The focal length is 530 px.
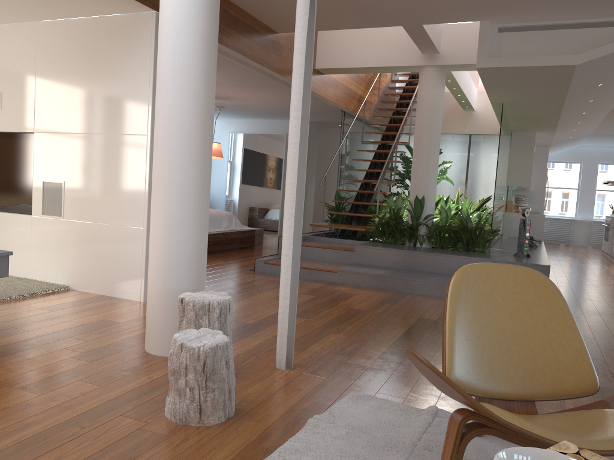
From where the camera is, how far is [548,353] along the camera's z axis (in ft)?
6.36

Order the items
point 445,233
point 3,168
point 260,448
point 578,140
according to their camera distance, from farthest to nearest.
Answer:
point 578,140 > point 445,233 > point 3,168 > point 260,448

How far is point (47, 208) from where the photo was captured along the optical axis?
182 inches

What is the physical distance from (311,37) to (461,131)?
8230 millimetres

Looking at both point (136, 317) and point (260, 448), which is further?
point (136, 317)

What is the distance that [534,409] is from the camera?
190 cm

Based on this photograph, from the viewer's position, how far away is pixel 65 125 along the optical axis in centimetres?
449

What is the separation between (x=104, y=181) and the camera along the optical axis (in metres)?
4.35

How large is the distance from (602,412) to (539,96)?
18.0ft

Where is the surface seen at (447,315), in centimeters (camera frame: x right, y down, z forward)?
(51, 31, 195)

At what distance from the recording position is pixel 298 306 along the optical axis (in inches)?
175

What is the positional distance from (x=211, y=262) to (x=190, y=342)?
456cm

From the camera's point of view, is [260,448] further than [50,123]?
No

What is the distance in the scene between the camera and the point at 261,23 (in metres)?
5.57

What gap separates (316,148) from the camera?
1110 cm

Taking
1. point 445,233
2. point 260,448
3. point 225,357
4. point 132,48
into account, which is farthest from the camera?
point 445,233

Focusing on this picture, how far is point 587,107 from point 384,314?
16.7 feet

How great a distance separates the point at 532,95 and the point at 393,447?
543 cm

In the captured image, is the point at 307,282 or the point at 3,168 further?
the point at 307,282

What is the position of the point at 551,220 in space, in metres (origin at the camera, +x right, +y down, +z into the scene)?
(6.43, -0.26, 13.99)

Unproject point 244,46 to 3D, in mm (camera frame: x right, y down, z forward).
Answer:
(-626, -1835, 5309)

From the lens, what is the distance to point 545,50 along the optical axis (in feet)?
16.5

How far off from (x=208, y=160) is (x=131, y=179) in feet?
4.93
